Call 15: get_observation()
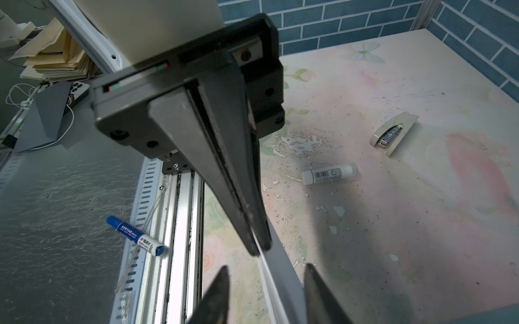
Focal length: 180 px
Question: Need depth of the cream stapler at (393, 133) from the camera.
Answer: approx. 36.8 centimetres

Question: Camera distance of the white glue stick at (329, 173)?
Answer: approx. 34.0 centimetres

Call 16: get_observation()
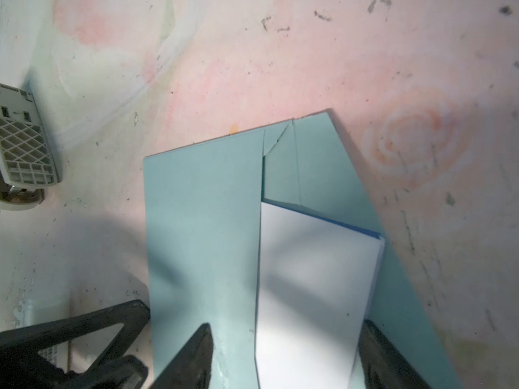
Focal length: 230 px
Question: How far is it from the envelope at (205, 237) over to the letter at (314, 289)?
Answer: approx. 7.1 centimetres

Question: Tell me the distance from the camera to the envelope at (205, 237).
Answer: approx. 14.1 centimetres

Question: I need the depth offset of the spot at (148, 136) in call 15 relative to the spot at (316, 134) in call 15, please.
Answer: approx. -31.0 centimetres

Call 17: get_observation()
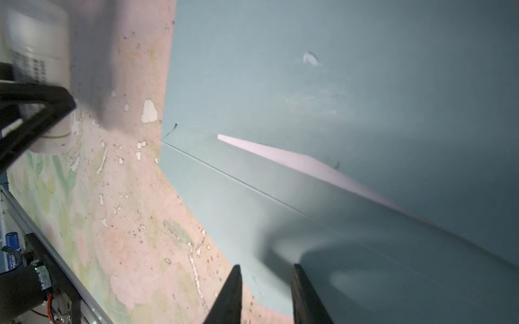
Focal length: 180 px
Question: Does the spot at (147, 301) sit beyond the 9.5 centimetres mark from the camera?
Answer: yep

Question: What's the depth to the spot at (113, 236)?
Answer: approx. 19.8 centimetres

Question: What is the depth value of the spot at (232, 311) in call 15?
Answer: approx. 27.2 centimetres

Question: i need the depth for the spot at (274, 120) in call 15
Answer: approx. 14.1 centimetres

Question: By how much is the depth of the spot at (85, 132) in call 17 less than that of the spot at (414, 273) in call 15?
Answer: 7.4 centimetres

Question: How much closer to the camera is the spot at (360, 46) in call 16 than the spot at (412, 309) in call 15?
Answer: 15.2 centimetres

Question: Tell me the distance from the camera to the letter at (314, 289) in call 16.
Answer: approx. 10.5 centimetres

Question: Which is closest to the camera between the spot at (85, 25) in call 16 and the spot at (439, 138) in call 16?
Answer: the spot at (439, 138) in call 16

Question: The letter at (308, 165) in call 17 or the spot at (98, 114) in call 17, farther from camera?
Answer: the spot at (98, 114) in call 17

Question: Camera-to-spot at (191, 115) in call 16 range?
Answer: approx. 14.9 centimetres

